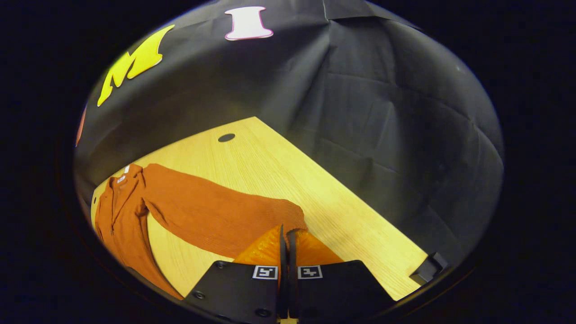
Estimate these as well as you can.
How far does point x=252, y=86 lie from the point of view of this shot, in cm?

45.9 cm

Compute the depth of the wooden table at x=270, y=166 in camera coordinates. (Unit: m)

0.260 m

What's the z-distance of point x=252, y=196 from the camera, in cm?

20.0 cm

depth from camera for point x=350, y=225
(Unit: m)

0.146 m

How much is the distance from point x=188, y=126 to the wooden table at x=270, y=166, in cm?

41.9 cm

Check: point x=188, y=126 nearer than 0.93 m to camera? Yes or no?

yes

